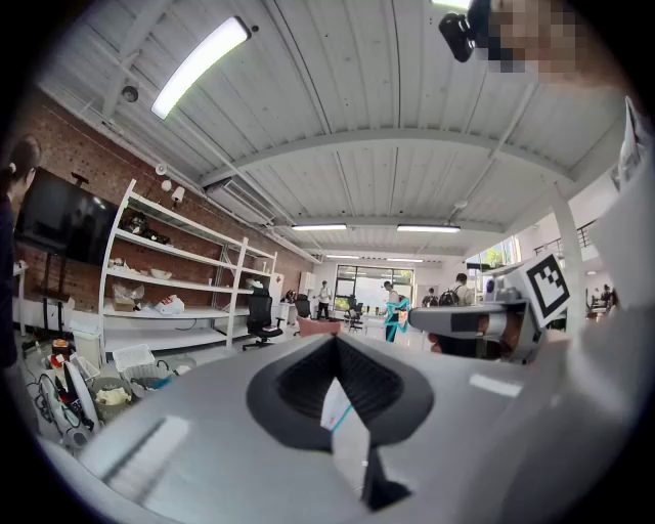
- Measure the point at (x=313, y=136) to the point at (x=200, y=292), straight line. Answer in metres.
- It comes to 3.07 metres.
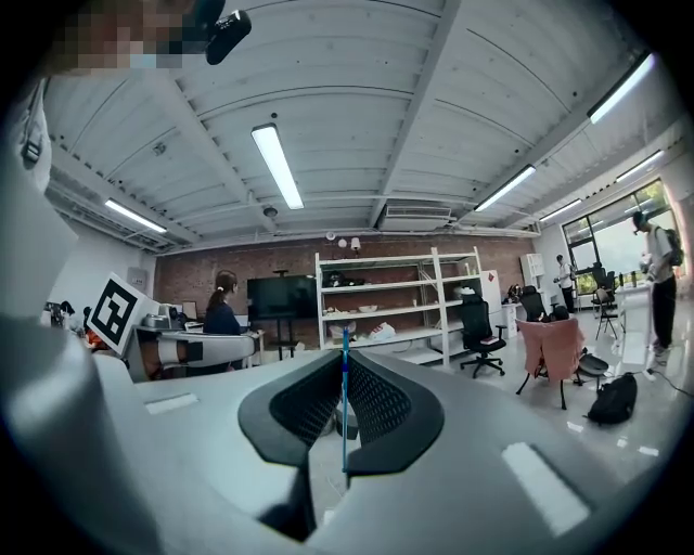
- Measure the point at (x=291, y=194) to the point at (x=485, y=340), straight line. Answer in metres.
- It comes to 3.19 metres.
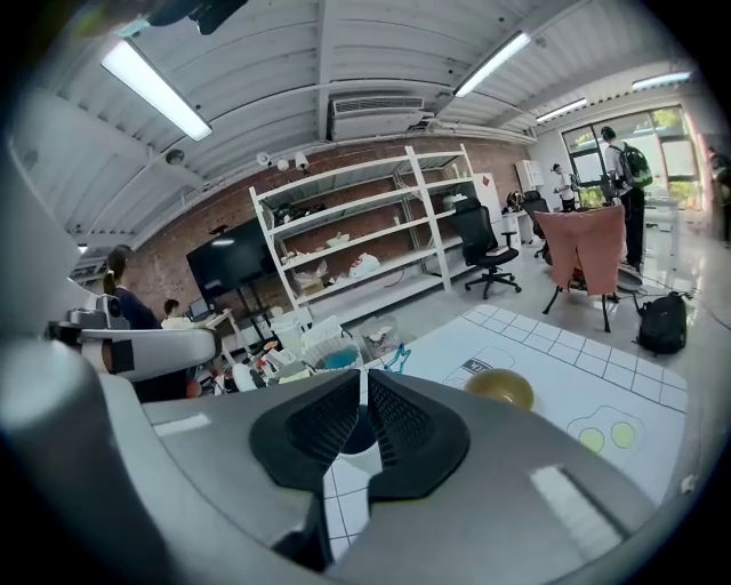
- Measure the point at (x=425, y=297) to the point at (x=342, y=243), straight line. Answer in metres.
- It comes to 1.33 metres.
